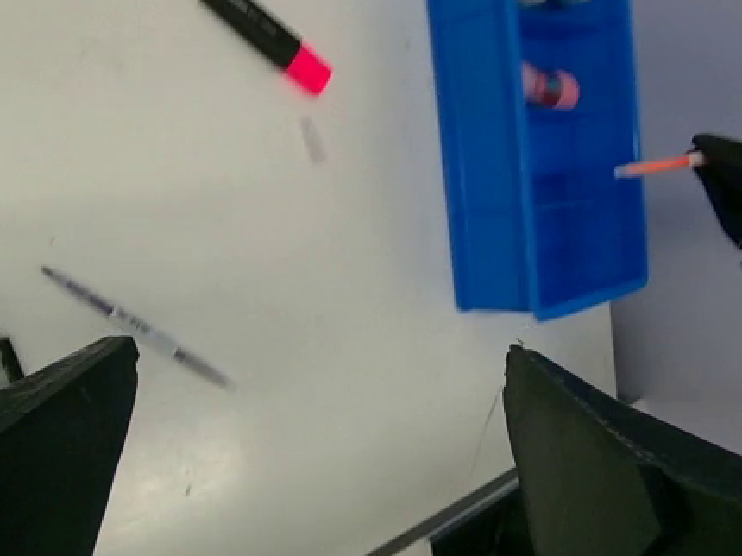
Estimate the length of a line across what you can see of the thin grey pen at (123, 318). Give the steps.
Physical size ≈ 14.2 cm
Endpoints: (42, 269), (230, 384)
Size in pixels = √((230 − 42)² + (384 − 269)²) = 220 px
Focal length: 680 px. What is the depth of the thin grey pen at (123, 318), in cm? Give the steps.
Depth = focal length × physical size ÷ size in pixels = 680 × 14.2 ÷ 220 = 43.9 cm
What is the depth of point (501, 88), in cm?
53.2
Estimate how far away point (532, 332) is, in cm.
68.3
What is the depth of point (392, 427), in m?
0.556
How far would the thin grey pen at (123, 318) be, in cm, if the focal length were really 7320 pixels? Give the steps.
Depth = focal length × physical size ÷ size in pixels = 7320 × 14.2 ÷ 220 = 472.5 cm
